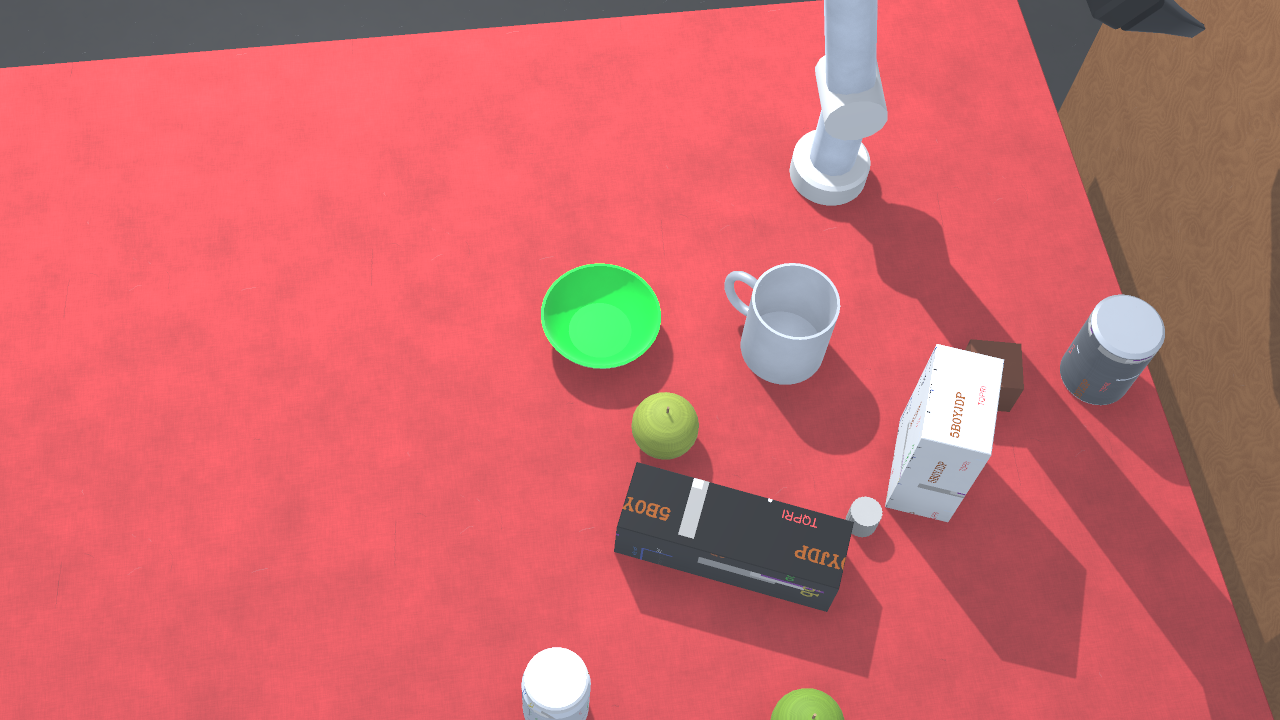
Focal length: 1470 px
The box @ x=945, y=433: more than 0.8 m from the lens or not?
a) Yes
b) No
a
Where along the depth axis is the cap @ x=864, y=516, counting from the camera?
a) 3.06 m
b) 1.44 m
b
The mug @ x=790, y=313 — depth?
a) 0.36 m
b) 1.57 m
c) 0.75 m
b
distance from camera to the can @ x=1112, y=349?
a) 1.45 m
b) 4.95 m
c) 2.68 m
a
